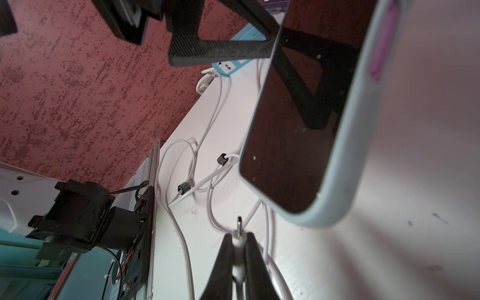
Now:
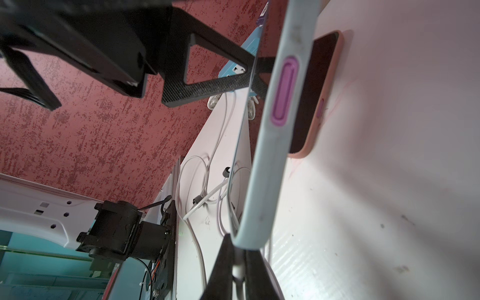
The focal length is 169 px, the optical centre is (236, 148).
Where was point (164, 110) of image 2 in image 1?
[147, 86]
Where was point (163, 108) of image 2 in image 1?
[146, 84]
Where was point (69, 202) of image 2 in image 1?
[20, 178]
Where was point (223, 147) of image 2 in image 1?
[214, 133]
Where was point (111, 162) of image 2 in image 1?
[76, 137]
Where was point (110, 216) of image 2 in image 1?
[75, 198]
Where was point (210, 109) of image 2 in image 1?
[198, 93]
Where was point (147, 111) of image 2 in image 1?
[126, 84]
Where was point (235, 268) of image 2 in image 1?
moved
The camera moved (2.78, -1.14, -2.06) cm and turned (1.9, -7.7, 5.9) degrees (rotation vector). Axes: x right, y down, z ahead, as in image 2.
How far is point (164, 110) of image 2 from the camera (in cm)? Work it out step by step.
In image 1: (147, 86)
Lens distortion: small
Without the rotation = (147, 86) rotated by (-1.9, 7.7, -5.9) degrees = (170, 103)
Parallax in y = 103 - 110 = -7 px, too small to triangulate
Depth ≈ 56.1 cm
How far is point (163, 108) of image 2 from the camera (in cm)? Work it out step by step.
In image 1: (146, 84)
Lens distortion: small, but non-square pixels can throw off triangulation
Depth ≈ 55.9 cm
